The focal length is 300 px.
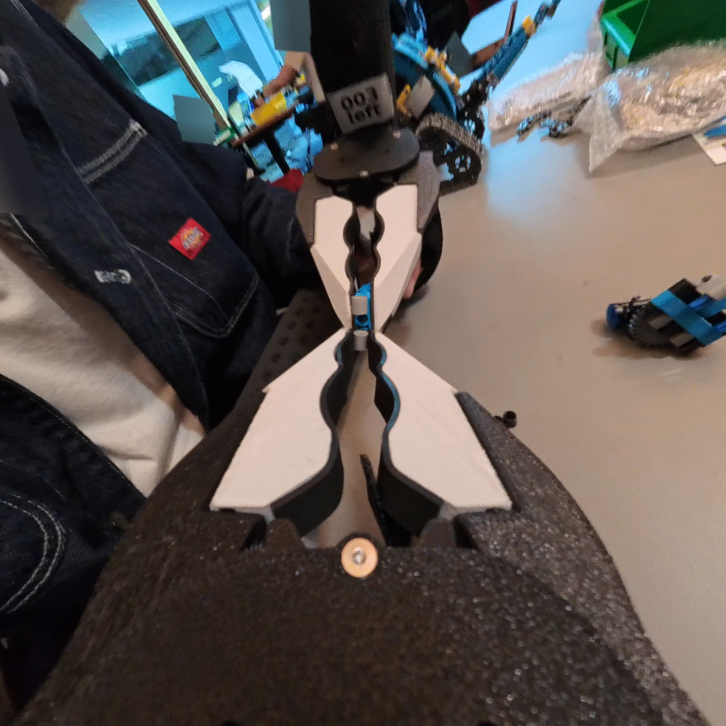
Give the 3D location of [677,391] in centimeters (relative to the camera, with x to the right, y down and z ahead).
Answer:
(16.6, 1.5, 16.1)

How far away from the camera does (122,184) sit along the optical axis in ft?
0.821

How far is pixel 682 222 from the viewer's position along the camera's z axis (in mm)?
224

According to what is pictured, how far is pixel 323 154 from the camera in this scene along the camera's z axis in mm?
212

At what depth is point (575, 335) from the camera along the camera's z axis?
206 millimetres

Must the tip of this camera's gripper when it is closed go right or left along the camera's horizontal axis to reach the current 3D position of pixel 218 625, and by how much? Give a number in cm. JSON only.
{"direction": "left", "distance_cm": 2.0}

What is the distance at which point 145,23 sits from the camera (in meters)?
4.244

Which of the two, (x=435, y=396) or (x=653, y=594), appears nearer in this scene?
(x=435, y=396)

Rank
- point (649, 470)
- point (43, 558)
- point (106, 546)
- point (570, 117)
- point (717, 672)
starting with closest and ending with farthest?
1. point (717, 672)
2. point (649, 470)
3. point (43, 558)
4. point (106, 546)
5. point (570, 117)

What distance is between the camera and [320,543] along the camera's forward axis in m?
0.192

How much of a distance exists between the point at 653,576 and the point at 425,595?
0.144 m

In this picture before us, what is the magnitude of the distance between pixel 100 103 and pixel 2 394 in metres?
0.242

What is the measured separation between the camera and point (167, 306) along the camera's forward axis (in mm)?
242

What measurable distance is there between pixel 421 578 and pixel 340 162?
0.759ft

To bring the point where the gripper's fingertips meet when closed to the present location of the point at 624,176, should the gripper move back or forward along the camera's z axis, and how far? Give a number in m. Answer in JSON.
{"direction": "forward", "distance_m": 0.129}

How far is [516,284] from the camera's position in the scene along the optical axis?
0.843 feet

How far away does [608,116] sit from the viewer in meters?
0.291

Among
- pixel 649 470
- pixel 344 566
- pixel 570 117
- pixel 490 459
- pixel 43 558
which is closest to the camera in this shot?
pixel 344 566

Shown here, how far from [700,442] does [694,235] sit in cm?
16.2

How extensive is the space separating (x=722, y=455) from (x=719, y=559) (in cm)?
4.6

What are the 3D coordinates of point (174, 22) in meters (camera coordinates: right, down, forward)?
(-2.655, -4.801, 4.300)

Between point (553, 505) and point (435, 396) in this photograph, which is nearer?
point (553, 505)

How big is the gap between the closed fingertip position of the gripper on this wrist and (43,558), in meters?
0.222

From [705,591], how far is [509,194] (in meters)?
0.364

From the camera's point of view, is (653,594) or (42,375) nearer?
(653,594)

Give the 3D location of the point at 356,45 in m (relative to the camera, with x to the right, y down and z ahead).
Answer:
(-0.003, -0.171, 0.164)

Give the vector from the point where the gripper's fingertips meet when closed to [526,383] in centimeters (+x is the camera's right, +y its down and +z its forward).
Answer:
(10.8, 2.9, 4.7)
